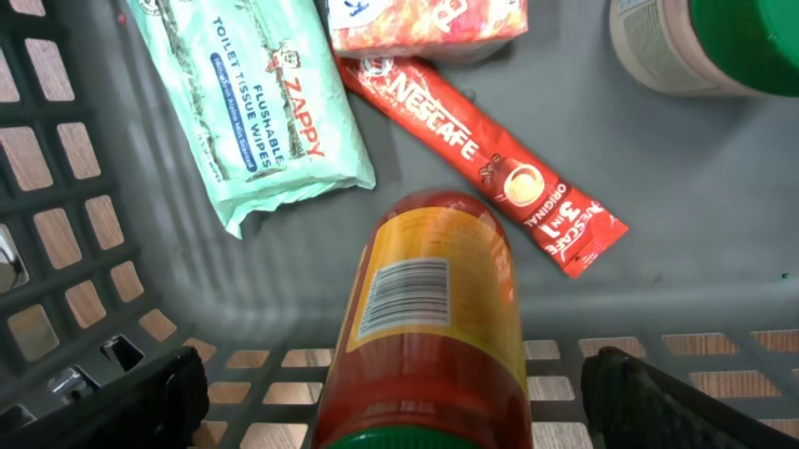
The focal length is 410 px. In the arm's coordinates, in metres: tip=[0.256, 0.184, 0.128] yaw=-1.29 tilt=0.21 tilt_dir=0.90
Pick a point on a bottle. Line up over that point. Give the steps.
Bottle: at (700, 48)
Where the gripper would land: (425, 234)
Error right in the picture ≈ 0.076 m
Error up in the picture ≈ 0.076 m
Picture right, in the arm's axes = (cos(yaw), sin(yaw)) = (cos(-1.29), sin(-1.29)) = (0.277, -0.961)
Picture up, in the arm's axes = (-sin(yaw), cos(yaw)) = (0.961, 0.277)
Move = error right × picture right + error up × picture up = 0.076 × (0.277, -0.961) + 0.076 × (0.961, 0.277) = (0.094, -0.052) m
Target = tip + move = (0.256, 0.184) + (0.094, -0.052) = (0.350, 0.132) m
Distance to move = √(0.094² + (-0.052)²) = 0.107 m
Lined up already (within 0.02 m)? 0.107 ≥ 0.02, so no
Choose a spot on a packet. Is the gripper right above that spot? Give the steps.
Packet: at (564, 218)
Where the gripper would land: (425, 234)
Error right in the picture ≈ 0.061 m
Error up in the picture ≈ 0.014 m
Picture right, in the arm's axes = (cos(yaw), sin(yaw)) = (cos(-1.29), sin(-1.29)) = (0.277, -0.961)
Picture up, in the arm's axes = (-sin(yaw), cos(yaw)) = (0.961, 0.277)
Move = error right × picture right + error up × picture up = 0.061 × (0.277, -0.961) + 0.014 × (0.961, 0.277) = (0.030, -0.055) m
Target = tip + move = (0.256, 0.184) + (0.030, -0.055) = (0.286, 0.129) m
Distance to move = √(0.030² + (-0.055)²) = 0.063 m
Lined up (within 0.02 m)? 0.063 ≥ 0.02, so no
